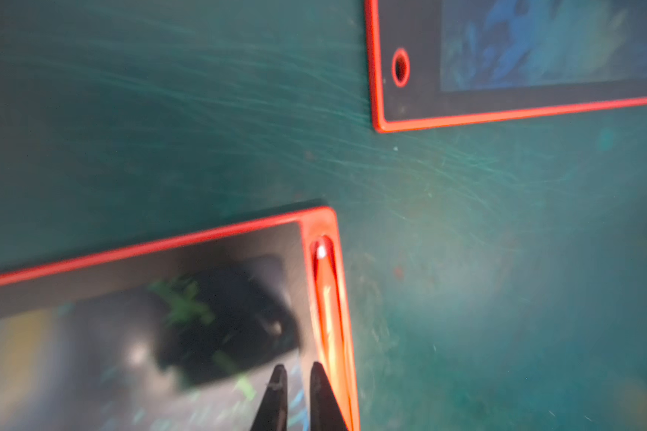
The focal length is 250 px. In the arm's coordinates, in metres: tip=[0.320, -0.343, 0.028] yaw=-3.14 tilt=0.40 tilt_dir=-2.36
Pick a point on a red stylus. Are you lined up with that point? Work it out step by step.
Red stylus: at (326, 312)
Where the gripper would land: (290, 342)
Error right in the image ~ 0.016 m
Error up in the image ~ 0.010 m
Image right, in the arm's axes = (cos(yaw), sin(yaw)) = (cos(-3.14), sin(-3.14)) = (-1.000, -0.002)
Image up, in the arm's axes = (-sin(yaw), cos(yaw)) = (0.002, -1.000)
Move = error right * image right + error up * image up = 0.016 * (-1.000, -0.002) + 0.010 * (0.002, -1.000) = (-0.016, -0.010) m
Goal = tip + move = (0.320, -0.343) + (-0.016, -0.010) = (0.304, -0.353) m
Length of the move = sqrt((-0.016)**2 + (-0.010)**2) = 0.019 m
Lined up (within 0.02 m)? 0.019 < 0.02, so yes
